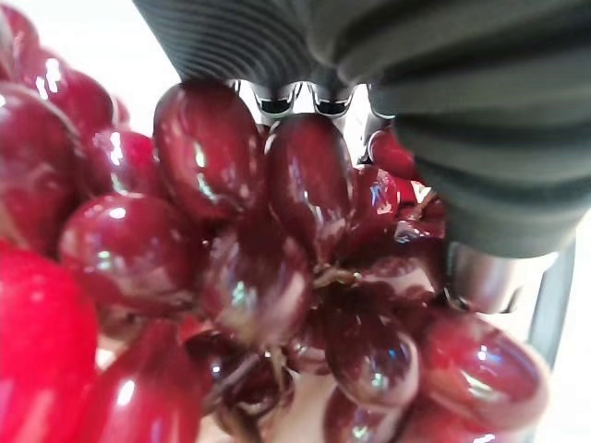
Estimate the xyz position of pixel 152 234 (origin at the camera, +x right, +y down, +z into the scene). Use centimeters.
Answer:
(-3.2, -0.1, 6.2)

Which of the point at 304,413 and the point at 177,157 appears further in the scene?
the point at 304,413

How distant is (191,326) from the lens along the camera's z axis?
0.258 feet

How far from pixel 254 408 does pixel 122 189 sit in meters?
0.07

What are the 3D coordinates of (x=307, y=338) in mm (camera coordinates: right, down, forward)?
(2, 29, 85)

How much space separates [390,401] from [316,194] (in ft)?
0.18

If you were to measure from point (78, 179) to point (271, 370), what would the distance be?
0.07 meters

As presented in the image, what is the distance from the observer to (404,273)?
77 millimetres

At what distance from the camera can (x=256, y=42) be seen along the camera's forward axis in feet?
0.20

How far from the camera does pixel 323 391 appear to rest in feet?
0.30

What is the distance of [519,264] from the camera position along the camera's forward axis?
0.198 feet

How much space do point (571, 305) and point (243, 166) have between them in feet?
0.78

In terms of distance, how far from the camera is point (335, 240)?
3.15 inches

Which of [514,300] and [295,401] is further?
[295,401]

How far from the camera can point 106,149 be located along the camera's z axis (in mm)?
77

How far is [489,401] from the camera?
0.225ft

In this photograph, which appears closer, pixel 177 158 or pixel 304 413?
pixel 177 158

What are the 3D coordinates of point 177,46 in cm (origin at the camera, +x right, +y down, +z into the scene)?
(-2.7, -4.1, 6.2)

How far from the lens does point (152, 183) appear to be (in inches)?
3.03

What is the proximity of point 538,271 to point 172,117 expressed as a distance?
8.7cm

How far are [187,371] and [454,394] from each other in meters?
0.07
